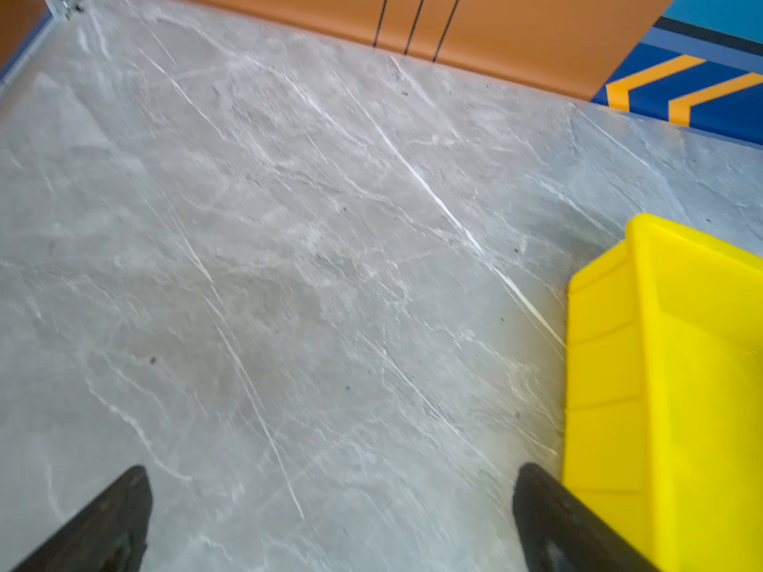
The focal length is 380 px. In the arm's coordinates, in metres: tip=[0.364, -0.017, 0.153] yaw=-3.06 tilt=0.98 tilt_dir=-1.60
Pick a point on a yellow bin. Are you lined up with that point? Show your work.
Yellow bin: pixel (725, 428)
Spot straight below the gripper: (294, 494)
Error right in the picture: about 0.312 m
Error up in the picture: about 0.036 m
Picture right, in the arm's axes = (cos(yaw), sin(yaw)) = (cos(-3.06), sin(-3.06)) = (-0.997, -0.082)
Picture up, in the arm's axes = (-sin(yaw), cos(yaw)) = (0.082, -0.997)
Move = error right * picture right + error up * picture up = 0.312 * (-0.997, -0.082) + 0.036 * (0.082, -0.997) = (-0.308, -0.061) m
Goal = tip + move = (0.364, -0.017) + (-0.308, -0.061) = (0.056, -0.078) m
Distance to move = sqrt((-0.308)^2 + (-0.061)^2) = 0.314 m
Lined up (within 0.02 m)? 0.314 >= 0.02, so no
